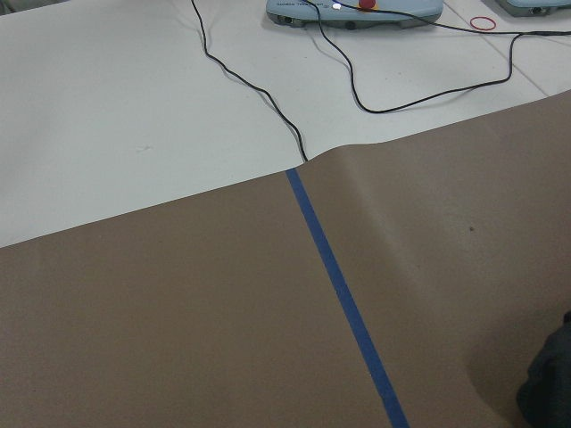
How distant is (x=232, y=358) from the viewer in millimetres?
295

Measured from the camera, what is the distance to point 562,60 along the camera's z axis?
0.634m

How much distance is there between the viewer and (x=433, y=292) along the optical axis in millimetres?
313

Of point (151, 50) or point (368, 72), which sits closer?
point (368, 72)

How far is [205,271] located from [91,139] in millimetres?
366

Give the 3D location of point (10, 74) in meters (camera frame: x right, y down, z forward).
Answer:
(-0.468, -0.241, 0.701)

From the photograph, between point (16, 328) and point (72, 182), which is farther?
point (72, 182)

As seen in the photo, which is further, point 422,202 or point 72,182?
point 72,182

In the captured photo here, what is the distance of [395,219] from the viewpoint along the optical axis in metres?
0.353

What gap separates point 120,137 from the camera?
0.589m

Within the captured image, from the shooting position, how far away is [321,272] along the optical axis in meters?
0.329

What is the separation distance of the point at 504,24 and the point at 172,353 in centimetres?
73.5

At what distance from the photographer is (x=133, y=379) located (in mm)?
291

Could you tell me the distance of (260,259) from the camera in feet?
1.114

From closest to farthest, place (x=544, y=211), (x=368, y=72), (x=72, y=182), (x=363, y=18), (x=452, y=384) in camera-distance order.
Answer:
(x=452, y=384), (x=544, y=211), (x=72, y=182), (x=368, y=72), (x=363, y=18)

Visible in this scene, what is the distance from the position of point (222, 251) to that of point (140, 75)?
460 millimetres

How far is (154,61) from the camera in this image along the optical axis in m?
0.698

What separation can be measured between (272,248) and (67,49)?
633mm

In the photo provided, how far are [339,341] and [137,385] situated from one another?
0.144 m

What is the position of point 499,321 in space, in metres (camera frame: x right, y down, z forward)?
(0.153, 0.075, 0.297)

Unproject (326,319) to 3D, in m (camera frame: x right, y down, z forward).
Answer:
(0.030, 0.076, 0.307)

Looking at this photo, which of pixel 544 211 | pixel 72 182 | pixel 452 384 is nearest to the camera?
pixel 452 384

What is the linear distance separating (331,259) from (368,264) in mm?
30
